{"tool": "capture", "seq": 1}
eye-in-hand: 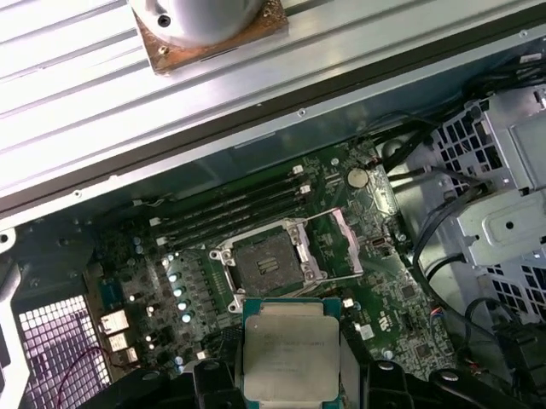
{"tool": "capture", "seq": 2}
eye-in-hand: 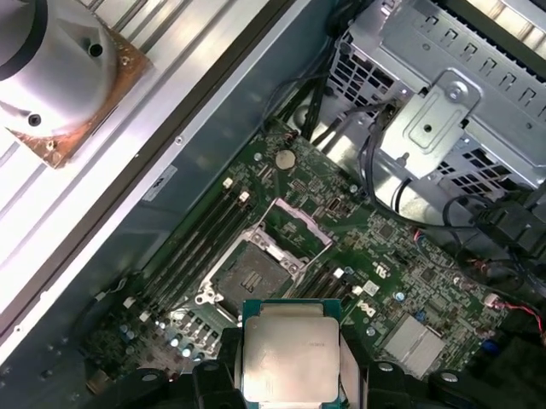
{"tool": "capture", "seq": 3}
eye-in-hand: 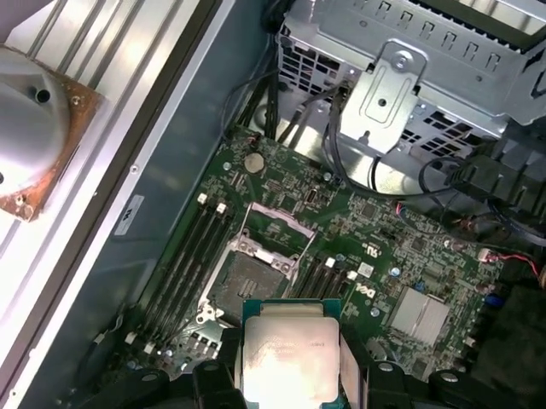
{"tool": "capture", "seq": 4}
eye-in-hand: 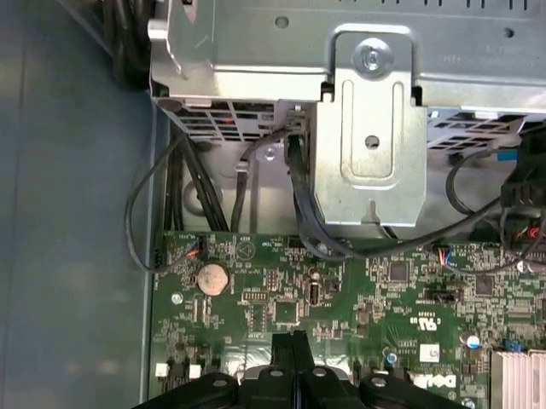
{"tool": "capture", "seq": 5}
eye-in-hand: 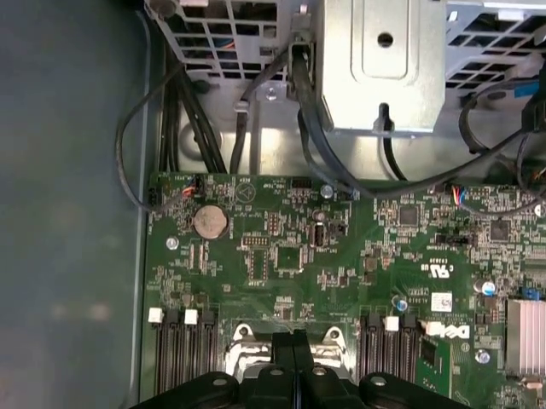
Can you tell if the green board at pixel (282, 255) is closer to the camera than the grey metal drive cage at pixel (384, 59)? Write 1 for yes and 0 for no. 0
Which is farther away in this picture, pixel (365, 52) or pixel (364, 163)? pixel (364, 163)
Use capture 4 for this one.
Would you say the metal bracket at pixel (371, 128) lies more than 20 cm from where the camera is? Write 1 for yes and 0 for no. 0
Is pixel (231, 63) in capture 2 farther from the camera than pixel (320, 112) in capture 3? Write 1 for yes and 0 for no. 0
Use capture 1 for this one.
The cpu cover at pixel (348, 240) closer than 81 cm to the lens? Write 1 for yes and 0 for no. 1
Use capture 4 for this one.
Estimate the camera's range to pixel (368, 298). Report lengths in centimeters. roughly 22.4 cm
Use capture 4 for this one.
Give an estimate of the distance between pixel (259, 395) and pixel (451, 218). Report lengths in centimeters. roughly 20.3 cm
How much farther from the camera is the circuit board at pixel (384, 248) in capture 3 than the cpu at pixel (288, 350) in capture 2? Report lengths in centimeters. 18.4 cm
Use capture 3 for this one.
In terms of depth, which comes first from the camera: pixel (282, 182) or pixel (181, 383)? pixel (181, 383)
